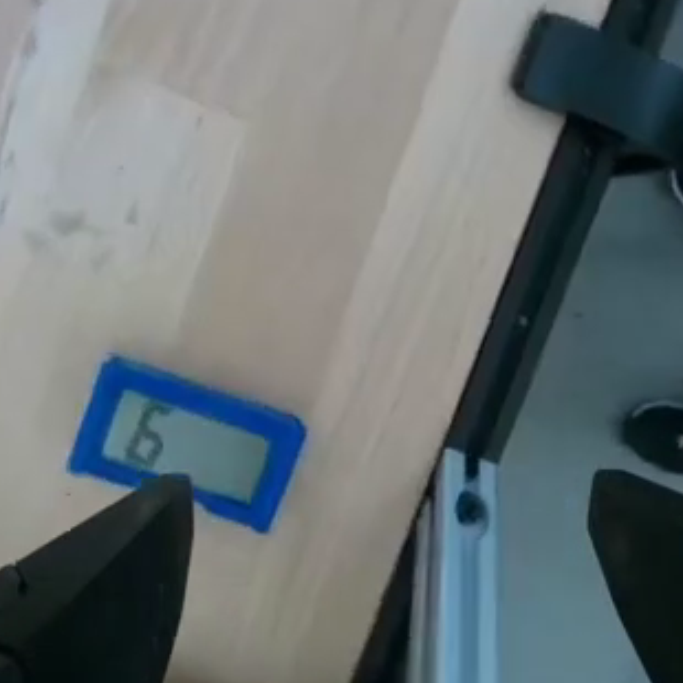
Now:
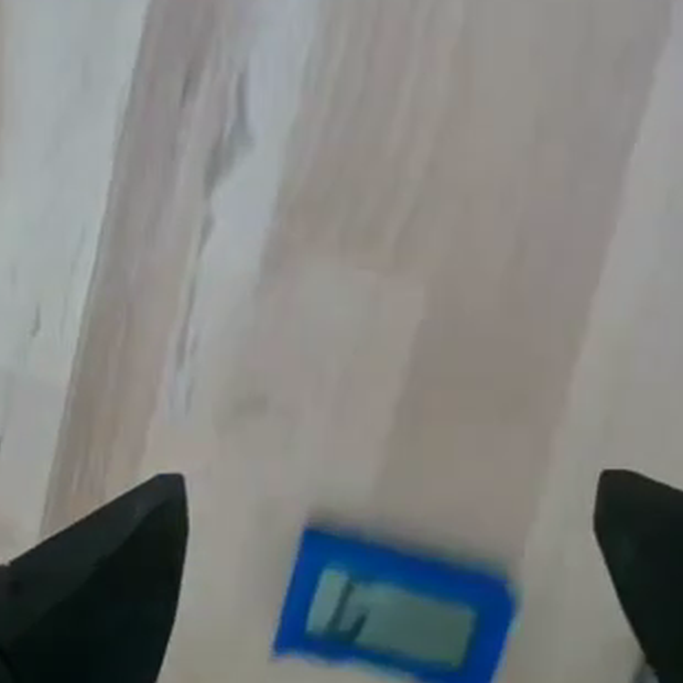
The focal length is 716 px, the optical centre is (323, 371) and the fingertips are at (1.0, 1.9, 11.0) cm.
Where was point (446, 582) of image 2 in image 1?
[241, 420]
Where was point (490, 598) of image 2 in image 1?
[281, 439]
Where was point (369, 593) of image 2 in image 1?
[165, 424]
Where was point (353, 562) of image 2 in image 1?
[152, 393]
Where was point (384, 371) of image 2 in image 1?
[200, 208]
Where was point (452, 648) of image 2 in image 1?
[243, 484]
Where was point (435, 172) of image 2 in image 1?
[266, 15]
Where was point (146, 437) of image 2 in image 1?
out of view
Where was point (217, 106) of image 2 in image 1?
out of view
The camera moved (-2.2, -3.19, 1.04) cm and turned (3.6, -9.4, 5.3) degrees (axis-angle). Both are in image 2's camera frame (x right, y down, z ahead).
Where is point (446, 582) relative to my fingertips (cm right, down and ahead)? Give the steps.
Same point in image 1: (241, 420)
Lens distortion: small
Without the rotation = (241, 420) rotated by (-3.6, 9.4, -5.3) degrees = (366, 467)
Shift in y = 467 - 582 = -115 px
Pixels from centre = 467 - 371 = 96 px
Depth = (focal length * move down - pixels from centre * move ahead) / shift = (716 * (-3.19) - 96 * 1.04) / (-115) = (-2284.04 - 99.84) / (-115) = -2383.88 / (-115) = 20.7 cm
Right of the camera = (x - centre x) * depth / focal length = (446 - 323) * 20.7 / 716 = 3.6 cm
Down from the camera = (y - centre y) * depth / focal length = (582 - 371) * 20.7 / 716 = 6.1 cm
From the fingertips = (right, down, depth) - fingertips = (3.6, 6.1, 20.7) - (1.0, 1.9, 11.0) = (2.6, 4.2, 9.7) cm
Between the fingers? no
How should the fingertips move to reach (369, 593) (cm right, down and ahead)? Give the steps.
Same point in image 1: (165, 424)
Lens distortion: small
Without the rotation = (165, 424) rotated by (-3.6, 9.4, -5.3) degrees = (292, 477)
Shift in y = 477 - 593 = -116 px
Pixels from centre = 477 - 371 = 106 px
Depth = (focal length * move down - pixels from centre * move ahead) / shift = (716 * (-3.19) - 106 * 1.04) / (-116) = (-2284.04 - 110.24) / (-116) = -2394.28 / (-116) = 20.6 cm
Right of the camera = (x - centre x) * depth / focal length = (369 - 323) * 20.6 / 716 = 1.3 cm
Down from the camera = (y - centre y) * depth / focal length = (593 - 371) * 20.6 / 716 = 6.4 cm
From the fingertips = (right, down, depth) - fingertips = (1.3, 6.4, 20.6) - (1.0, 1.9, 11.0) = (0.3, 4.5, 9.6) cm
Between the fingers? no
